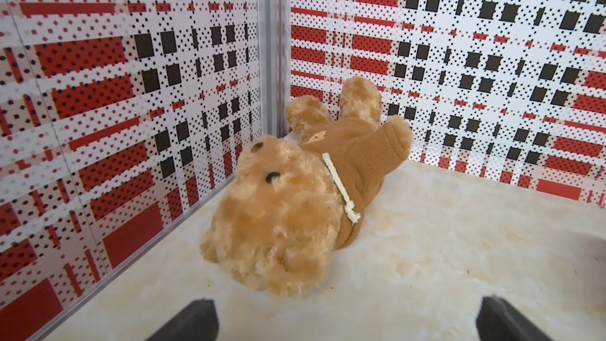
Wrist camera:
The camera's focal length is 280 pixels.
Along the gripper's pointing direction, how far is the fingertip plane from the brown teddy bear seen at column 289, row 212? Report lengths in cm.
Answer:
~12.0 centimetres
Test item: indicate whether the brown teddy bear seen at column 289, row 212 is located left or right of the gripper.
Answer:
left
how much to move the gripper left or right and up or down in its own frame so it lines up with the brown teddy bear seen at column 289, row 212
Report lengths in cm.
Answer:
left 4.4 centimetres and down 5.4 centimetres
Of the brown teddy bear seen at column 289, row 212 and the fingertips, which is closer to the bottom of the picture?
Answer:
the fingertips
